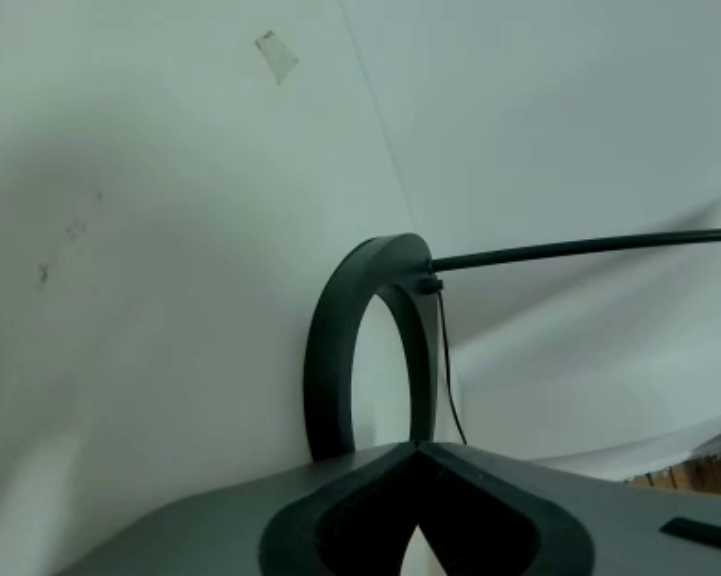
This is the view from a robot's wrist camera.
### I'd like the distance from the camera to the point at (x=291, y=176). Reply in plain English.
It's 10.4 centimeters away.

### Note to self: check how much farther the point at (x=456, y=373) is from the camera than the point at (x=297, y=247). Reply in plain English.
I'd say 31.1 centimeters.

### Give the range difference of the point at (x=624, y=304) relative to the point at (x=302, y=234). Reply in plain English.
The point at (x=624, y=304) is 16.6 centimeters farther back.

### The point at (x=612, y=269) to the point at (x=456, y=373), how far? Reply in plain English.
About 27.8 centimeters, straight-line.

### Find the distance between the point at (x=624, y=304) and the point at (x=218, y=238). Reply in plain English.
They're about 44.5 centimeters apart.

